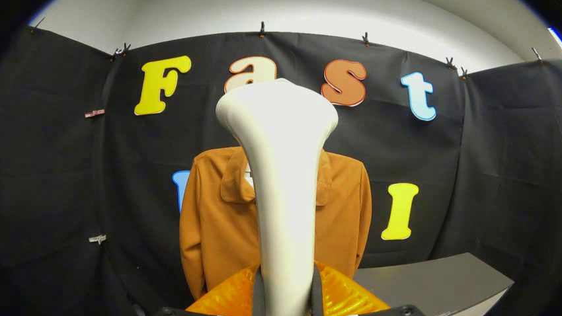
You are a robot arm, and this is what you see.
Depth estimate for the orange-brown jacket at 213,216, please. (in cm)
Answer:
About 42.7cm
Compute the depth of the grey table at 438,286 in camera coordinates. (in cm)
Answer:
About 37.5cm
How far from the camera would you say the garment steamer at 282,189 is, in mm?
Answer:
About 115mm
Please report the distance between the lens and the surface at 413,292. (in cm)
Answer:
About 38.3cm
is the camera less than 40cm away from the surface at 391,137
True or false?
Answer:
False
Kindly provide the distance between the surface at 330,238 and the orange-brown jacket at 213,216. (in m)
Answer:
About 0.256m
